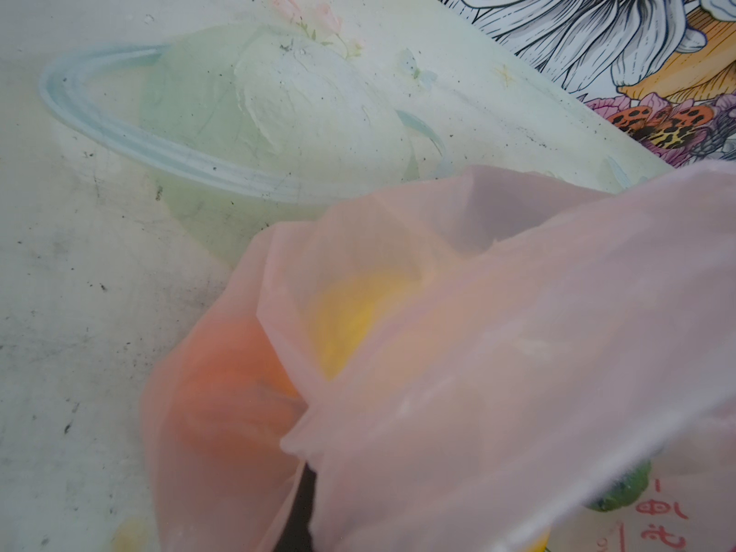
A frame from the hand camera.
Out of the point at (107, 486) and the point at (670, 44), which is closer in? The point at (107, 486)
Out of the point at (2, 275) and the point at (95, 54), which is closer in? The point at (2, 275)
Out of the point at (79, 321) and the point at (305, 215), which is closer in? The point at (79, 321)
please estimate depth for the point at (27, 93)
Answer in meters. 0.133 meters
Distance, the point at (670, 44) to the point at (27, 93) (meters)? 0.626 meters
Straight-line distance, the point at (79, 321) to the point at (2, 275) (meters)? 0.034 meters
